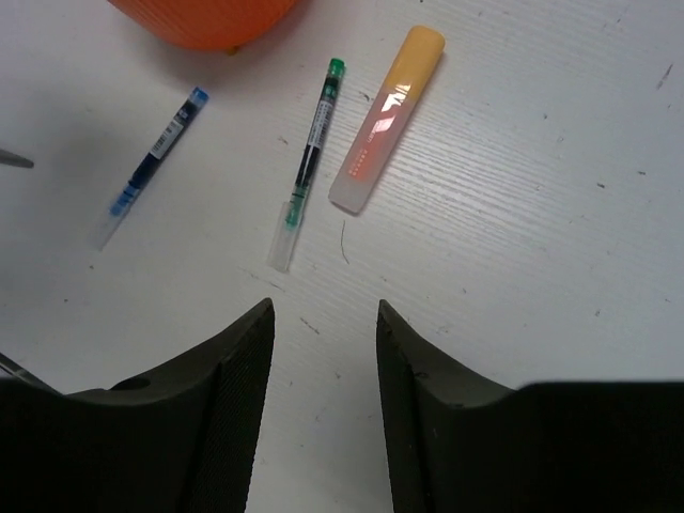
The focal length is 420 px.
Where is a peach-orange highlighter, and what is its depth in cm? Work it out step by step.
Location: (407, 79)
Opposite edges: (343, 208), (432, 30)
Size in the image = √((432 - 343)² + (208 - 30)²) = 199 px
True size ≈ 11.8 cm
Depth = focal length × true size / size in the image = 420 × 11.8 / 199 = 24.9 cm
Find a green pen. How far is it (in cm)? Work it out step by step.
Location: (291, 219)
Opposite edges: (276, 268), (336, 58)
Size in the image = √((336 - 276)² + (268 - 58)²) = 218 px
True size ≈ 14.2 cm
Depth = focal length × true size / size in the image = 420 × 14.2 / 218 = 27.4 cm
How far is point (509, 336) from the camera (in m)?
0.251
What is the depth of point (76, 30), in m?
0.322
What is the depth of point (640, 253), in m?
0.236
